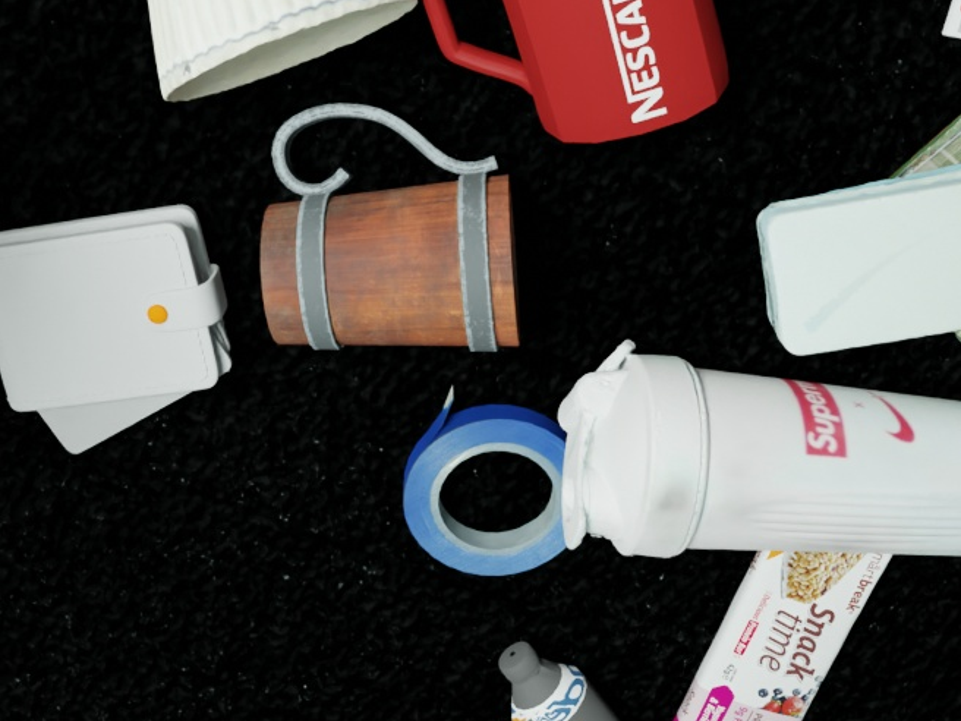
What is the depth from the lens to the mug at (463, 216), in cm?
62.1
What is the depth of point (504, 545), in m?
0.682
